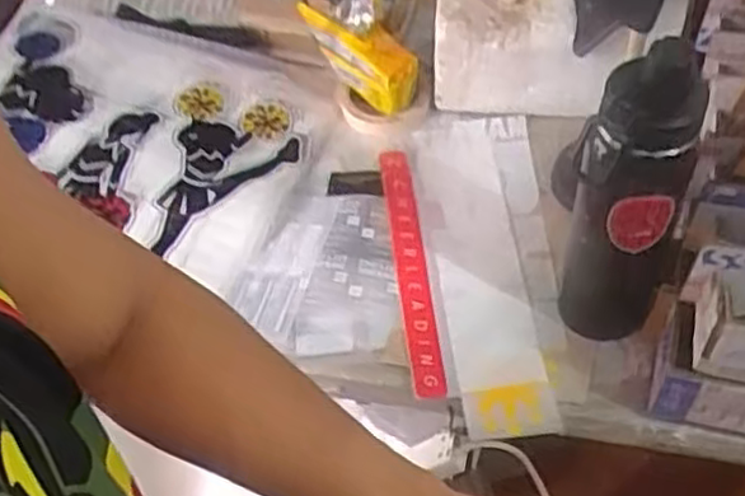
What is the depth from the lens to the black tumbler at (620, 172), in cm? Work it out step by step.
Opposite edges: (669, 37), (581, 336)
Physical span across the line of sight ≈ 23.8 cm
Span in pixels = √((669 − 581)² + (336 − 37)²) = 312 px
Focal length ≈ 850 px
Depth = focal length × physical span / span in pixels = 850 × 23.8 / 312 = 64.8 cm
